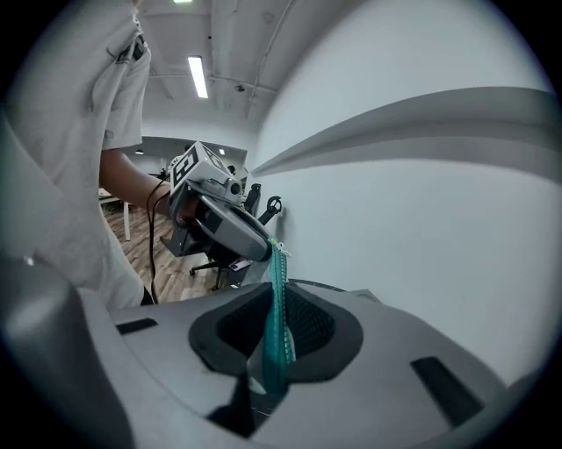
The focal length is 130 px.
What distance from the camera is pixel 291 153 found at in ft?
4.132

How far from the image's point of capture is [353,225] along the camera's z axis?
2.048ft

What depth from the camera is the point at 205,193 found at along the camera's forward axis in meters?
0.147

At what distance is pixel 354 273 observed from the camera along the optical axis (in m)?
0.575

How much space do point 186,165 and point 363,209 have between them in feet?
2.250

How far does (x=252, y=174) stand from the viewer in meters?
3.580

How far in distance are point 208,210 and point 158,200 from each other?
4.82 inches

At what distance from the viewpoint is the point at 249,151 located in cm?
357.2

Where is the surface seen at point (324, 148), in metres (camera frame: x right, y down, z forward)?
(0.341, -0.542, 0.904)

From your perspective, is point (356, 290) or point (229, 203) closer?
point (229, 203)

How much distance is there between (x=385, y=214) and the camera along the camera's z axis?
47.4 cm

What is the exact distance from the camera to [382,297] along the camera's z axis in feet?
1.372

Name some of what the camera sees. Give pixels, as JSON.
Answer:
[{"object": "teal zipper strip", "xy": [276, 324]}]

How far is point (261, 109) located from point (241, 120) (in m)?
0.697

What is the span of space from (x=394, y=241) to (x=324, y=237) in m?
0.433

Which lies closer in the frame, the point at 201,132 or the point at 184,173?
the point at 184,173

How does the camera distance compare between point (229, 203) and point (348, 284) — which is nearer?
point (229, 203)

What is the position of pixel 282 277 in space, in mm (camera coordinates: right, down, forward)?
(3, 51, 111)
